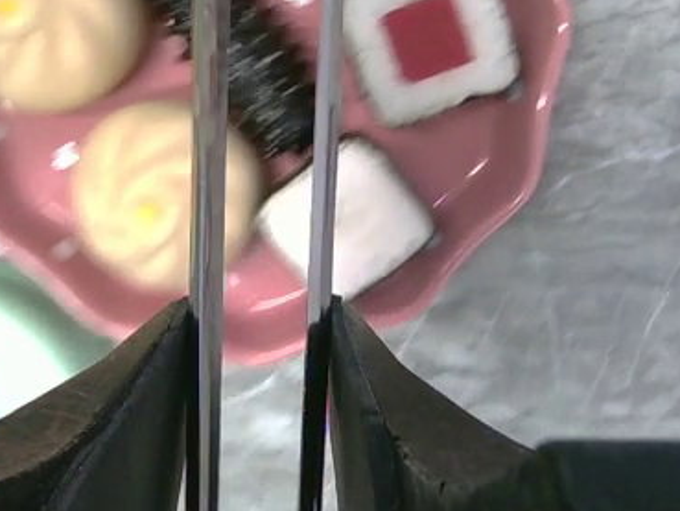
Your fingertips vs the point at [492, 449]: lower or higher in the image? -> higher
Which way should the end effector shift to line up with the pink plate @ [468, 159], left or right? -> right
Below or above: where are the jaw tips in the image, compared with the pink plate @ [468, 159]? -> below
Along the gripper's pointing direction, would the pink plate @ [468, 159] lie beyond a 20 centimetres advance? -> no
